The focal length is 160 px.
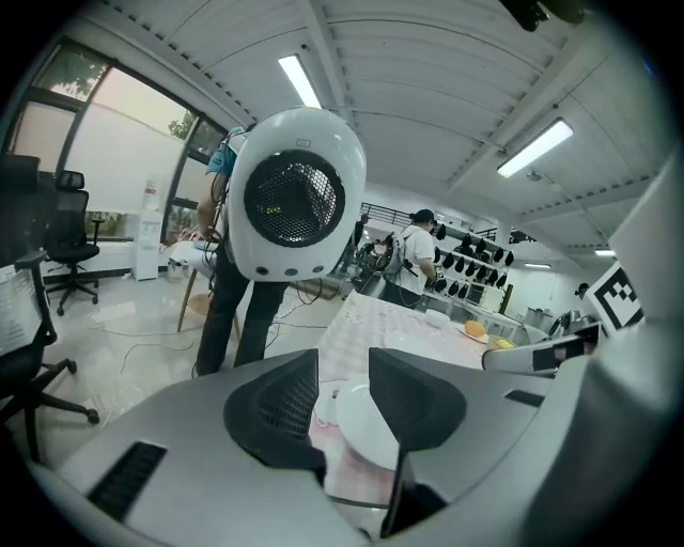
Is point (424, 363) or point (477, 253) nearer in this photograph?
point (424, 363)

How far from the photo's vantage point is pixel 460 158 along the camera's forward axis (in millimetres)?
1977

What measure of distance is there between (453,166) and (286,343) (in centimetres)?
370.4

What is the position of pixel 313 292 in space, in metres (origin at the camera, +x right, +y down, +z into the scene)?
(-0.536, 0.398, 3.086)

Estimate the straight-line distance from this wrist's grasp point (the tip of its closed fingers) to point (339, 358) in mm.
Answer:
188

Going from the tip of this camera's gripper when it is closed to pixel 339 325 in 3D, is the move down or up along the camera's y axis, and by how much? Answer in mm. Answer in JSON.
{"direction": "down", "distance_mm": 81}

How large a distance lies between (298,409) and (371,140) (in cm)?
337.4

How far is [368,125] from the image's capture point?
2.015 metres

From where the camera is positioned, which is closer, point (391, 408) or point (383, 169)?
point (391, 408)

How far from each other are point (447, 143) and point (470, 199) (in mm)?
1772

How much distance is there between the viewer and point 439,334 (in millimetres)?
501

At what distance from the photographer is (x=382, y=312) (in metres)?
0.597

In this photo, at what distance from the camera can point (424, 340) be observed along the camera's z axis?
0.432 metres

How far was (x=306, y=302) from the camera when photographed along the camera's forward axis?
255.7 cm

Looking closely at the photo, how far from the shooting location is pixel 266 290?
656mm

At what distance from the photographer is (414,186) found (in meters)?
3.491

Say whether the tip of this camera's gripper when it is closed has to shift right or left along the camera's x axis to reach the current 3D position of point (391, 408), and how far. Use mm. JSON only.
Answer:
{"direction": "right", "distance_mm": 20}

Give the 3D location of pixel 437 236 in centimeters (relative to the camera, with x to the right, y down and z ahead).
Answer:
(166.2, -60.8, 251.5)

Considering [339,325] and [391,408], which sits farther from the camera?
[339,325]

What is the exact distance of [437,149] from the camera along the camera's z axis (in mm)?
2008

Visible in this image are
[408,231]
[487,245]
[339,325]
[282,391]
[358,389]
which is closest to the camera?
[282,391]

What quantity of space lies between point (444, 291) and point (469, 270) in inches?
23.61

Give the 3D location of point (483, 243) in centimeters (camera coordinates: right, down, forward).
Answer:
(254.1, -51.4, 231.5)

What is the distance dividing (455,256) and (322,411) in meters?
3.100

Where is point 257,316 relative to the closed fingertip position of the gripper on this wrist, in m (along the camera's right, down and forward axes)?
(-0.389, 0.151, 0.560)

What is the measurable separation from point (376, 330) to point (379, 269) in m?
1.174

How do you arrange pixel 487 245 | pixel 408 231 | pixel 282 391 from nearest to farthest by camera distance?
pixel 282 391 → pixel 408 231 → pixel 487 245
